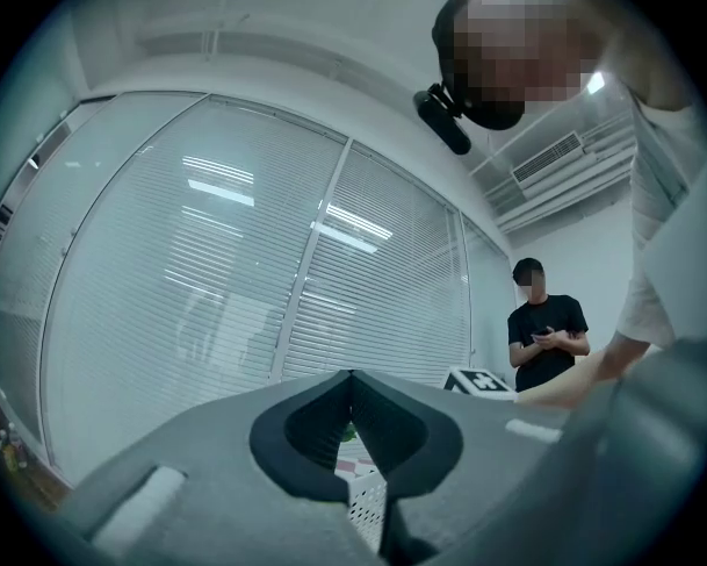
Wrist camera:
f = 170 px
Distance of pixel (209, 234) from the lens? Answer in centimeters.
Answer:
That's 53.0 cm.
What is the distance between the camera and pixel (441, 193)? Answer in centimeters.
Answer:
It's about 130.1 cm away.
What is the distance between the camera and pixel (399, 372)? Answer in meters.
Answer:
The camera is 0.718 m from pixel (399, 372).
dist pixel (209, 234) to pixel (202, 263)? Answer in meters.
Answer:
They're about 0.115 m apart.
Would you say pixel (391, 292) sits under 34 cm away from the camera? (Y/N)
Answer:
N
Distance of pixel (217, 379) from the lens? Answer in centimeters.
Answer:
I'd estimate 43.1 cm.
